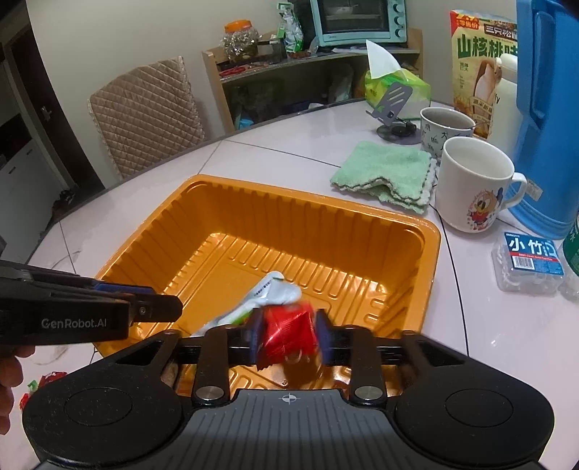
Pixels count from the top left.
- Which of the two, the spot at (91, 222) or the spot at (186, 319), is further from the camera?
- The spot at (91, 222).
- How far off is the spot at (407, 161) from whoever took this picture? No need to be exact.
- 32 centimeters.
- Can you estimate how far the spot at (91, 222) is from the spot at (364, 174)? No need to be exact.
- 48 centimeters.
